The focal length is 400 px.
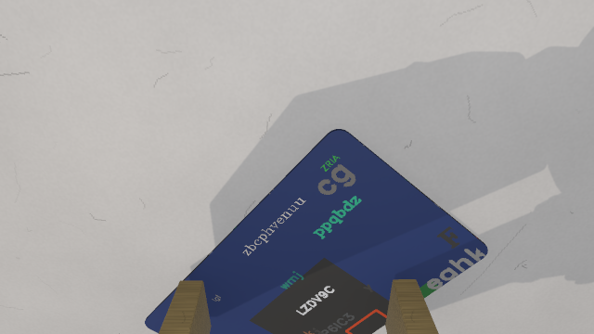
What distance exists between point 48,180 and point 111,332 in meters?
0.055

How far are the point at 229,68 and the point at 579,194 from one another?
8.5 centimetres

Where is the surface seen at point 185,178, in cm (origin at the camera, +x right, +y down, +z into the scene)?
(-2.6, 0.3, 9.4)

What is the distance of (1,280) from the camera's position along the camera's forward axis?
11.3 centimetres

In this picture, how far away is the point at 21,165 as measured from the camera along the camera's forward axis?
0.094 metres

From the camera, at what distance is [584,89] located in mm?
81

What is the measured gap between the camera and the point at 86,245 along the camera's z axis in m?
0.106

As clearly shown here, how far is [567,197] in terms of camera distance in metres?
0.094

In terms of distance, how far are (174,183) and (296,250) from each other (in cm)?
3.5

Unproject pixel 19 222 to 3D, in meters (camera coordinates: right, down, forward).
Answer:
(-0.071, 0.014, 0.102)

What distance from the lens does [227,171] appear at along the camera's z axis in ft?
0.305

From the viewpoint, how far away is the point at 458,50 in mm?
78

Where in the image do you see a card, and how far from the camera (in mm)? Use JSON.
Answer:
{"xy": [329, 249], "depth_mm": 103}

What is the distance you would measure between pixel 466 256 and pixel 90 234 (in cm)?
9.7

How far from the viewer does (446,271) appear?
106mm
